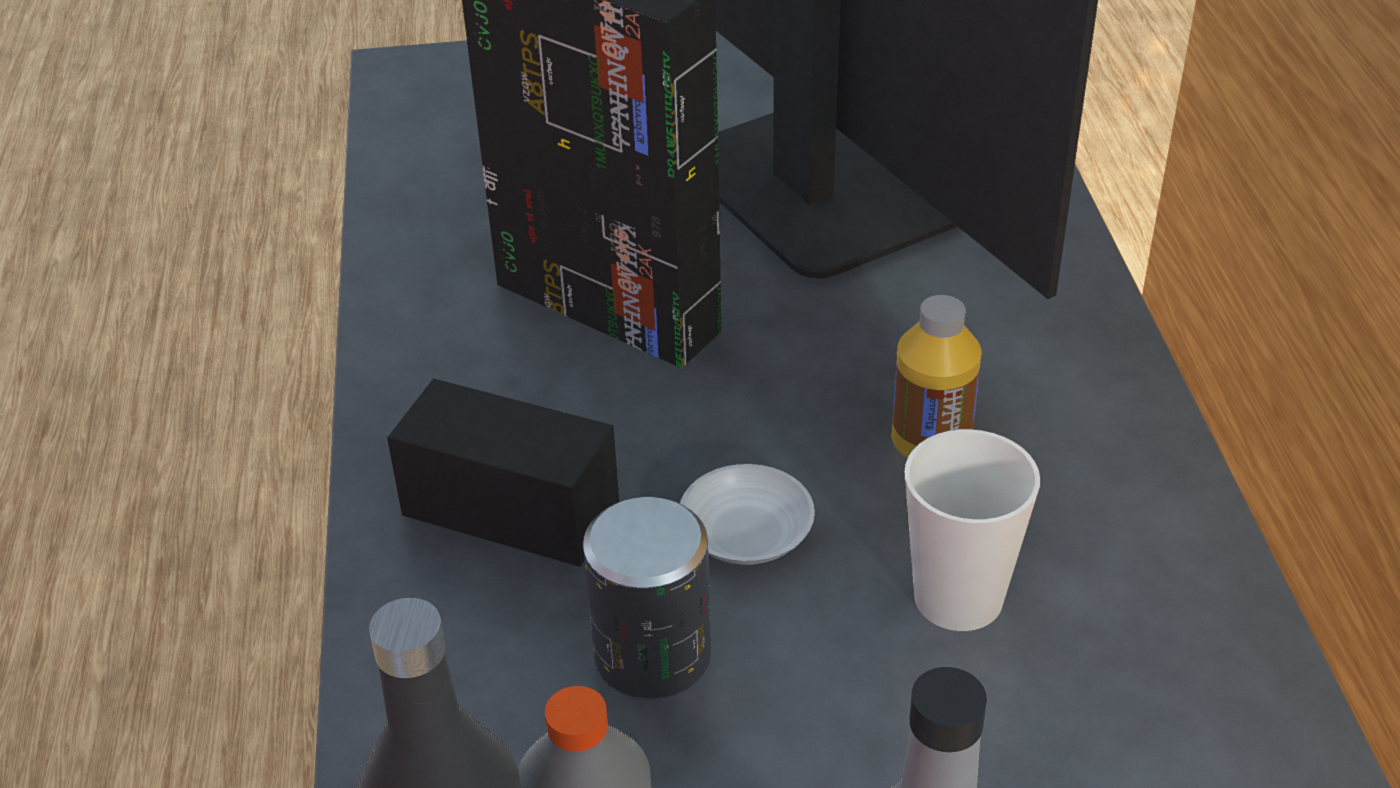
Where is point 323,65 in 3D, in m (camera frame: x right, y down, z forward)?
(-0.682, -0.595, 3.178)

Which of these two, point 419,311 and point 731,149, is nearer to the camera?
point 419,311

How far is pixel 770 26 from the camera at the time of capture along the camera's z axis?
1461 millimetres

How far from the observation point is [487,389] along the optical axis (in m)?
1.309

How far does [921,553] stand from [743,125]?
0.582 meters

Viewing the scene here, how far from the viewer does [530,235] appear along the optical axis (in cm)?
134.0

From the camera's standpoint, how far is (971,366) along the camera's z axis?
1189 mm

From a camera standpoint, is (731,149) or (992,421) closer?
(992,421)

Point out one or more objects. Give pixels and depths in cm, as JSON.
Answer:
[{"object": "can", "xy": [648, 596], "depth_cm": 101.9}, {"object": "bowl", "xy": [750, 512], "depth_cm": 120.1}]

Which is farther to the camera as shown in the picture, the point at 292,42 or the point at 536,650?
the point at 292,42

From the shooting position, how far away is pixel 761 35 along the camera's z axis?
148.0cm

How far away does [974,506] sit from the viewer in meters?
1.130

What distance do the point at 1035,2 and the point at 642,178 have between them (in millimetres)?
291

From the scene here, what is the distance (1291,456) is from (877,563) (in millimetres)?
658

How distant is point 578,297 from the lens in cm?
134.8

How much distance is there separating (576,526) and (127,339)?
1.655m

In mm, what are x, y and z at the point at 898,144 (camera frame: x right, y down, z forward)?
(153, -193, 1354)

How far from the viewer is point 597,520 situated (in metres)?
1.050
